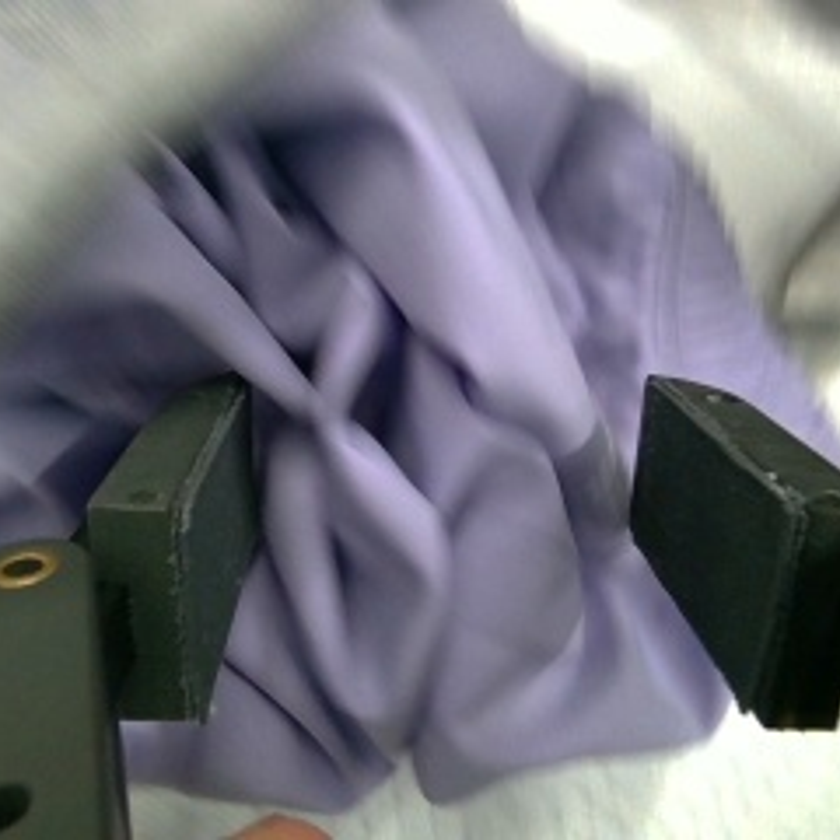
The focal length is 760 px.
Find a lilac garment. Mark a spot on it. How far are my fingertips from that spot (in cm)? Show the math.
Where the fingertips would meet: at (436, 470), depth ≈ 11.4 cm
Lilac garment: at (428, 246), depth ≈ 9.5 cm
Forward = object depth - fingertip depth = 9.5 - 11.4 = -1.9 cm
Right of the fingertips ≈ -0.2 cm
Down from the fingertips ≈ -2.9 cm
Straight-line distance = √(forward² + right² + down²) = √((-1.9)² + (-0.2)² + (-2.9)²) = 3.5 cm
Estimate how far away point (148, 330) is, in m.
0.100
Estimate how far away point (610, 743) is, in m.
0.106
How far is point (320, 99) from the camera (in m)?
0.096
